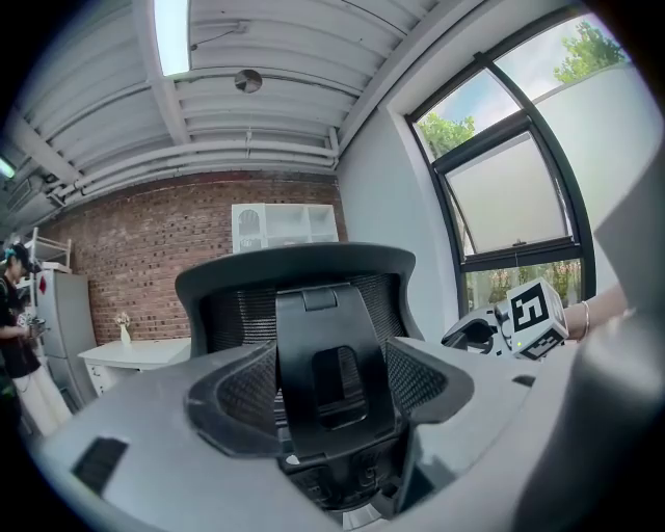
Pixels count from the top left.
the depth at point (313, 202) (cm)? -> about 187.5 centimetres
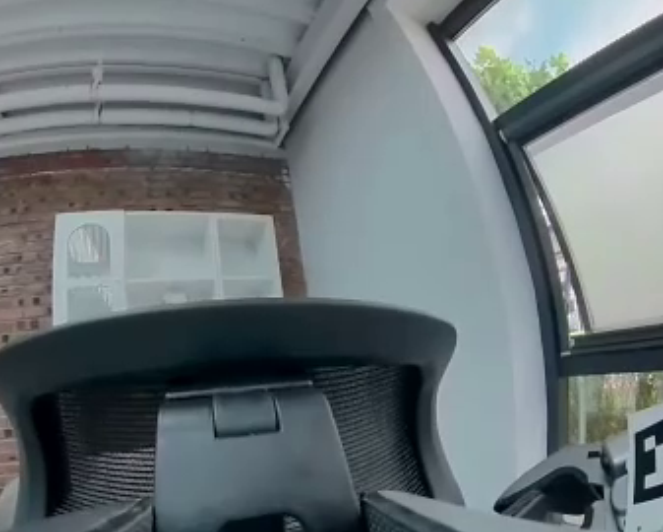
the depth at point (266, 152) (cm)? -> about 200.9 centimetres
